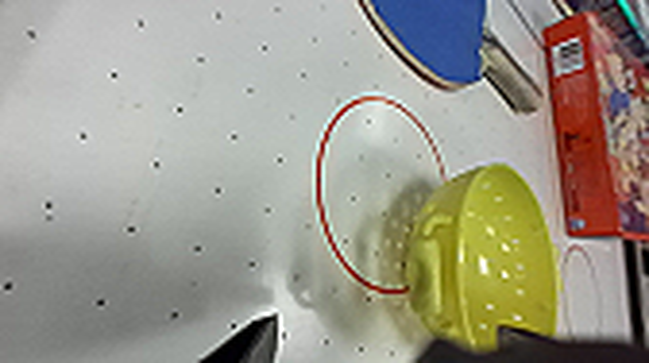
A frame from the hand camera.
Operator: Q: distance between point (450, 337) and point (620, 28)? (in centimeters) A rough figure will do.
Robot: 63 centimeters
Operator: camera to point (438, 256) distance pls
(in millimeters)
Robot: 156 millimeters
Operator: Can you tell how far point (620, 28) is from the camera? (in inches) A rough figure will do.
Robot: 21 inches
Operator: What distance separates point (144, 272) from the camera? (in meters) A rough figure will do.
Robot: 0.13 meters
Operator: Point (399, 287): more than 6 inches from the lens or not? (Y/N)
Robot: Y
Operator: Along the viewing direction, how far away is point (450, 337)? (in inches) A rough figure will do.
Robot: 6 inches
